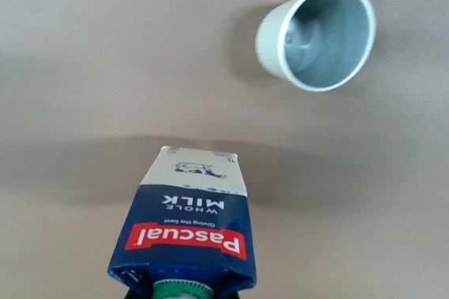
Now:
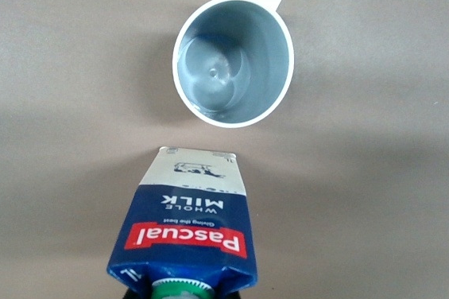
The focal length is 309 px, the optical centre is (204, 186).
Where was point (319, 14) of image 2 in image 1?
out of view
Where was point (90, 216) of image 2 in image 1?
hidden
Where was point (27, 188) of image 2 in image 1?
[125, 131]
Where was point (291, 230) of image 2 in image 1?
[333, 178]
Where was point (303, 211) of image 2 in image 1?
[346, 163]
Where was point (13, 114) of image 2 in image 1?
[121, 68]
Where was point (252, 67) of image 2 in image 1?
[324, 38]
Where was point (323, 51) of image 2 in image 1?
[383, 25]
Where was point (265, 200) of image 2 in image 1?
[316, 152]
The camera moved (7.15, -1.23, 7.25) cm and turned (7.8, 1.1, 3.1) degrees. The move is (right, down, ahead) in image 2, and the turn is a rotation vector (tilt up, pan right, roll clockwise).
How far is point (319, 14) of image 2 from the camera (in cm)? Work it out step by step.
Same point in image 1: out of view, so can't triangulate
Depth ~ 28.9 cm
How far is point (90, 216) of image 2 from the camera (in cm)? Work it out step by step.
Same point in image 1: hidden, so can't triangulate
Depth ~ 31.8 cm
